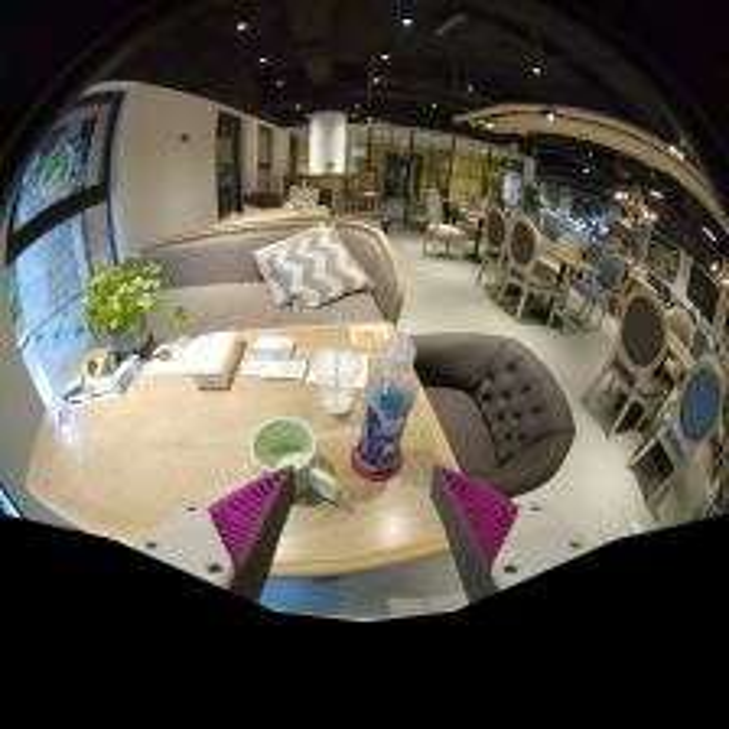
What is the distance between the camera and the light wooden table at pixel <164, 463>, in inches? 15.8
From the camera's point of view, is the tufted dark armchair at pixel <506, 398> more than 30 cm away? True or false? True
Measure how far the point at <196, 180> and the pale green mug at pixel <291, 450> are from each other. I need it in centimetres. 329.9
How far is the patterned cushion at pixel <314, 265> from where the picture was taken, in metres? 1.315
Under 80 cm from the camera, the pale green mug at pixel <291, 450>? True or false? True
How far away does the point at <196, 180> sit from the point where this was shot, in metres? 2.211
